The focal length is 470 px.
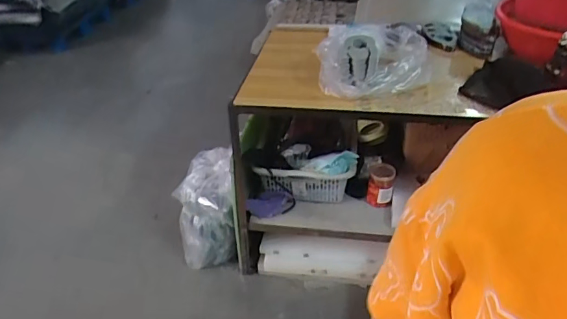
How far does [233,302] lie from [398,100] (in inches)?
36.10

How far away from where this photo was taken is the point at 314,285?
172.6cm

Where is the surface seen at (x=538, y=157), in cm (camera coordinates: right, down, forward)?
(11.6, -0.1, 21.2)

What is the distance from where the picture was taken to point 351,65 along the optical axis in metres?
1.406

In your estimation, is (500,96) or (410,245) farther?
(500,96)

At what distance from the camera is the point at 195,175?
178.8 cm

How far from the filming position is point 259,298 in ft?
5.551

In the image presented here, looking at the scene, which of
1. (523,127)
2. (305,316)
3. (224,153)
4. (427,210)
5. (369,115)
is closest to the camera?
(523,127)

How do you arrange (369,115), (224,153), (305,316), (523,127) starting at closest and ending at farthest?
(523,127), (369,115), (305,316), (224,153)

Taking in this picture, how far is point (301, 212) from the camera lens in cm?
167.7

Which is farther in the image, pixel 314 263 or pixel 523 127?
pixel 314 263

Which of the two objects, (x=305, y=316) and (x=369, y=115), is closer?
(x=369, y=115)

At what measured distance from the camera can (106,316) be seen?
1702mm

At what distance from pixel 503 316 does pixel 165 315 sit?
1600 millimetres

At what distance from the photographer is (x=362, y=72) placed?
139.5 cm

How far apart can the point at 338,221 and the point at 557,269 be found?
4.872 feet

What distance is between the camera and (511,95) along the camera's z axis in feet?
4.841

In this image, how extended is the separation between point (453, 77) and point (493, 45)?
9.18 inches

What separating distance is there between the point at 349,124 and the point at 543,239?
4.319ft

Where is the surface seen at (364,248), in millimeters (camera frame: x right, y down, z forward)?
(290, 318, 1671)

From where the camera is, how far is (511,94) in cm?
144.7

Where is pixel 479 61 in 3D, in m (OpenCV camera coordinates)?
(0.645, -0.323, 1.532)

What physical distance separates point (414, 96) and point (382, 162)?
0.351 metres
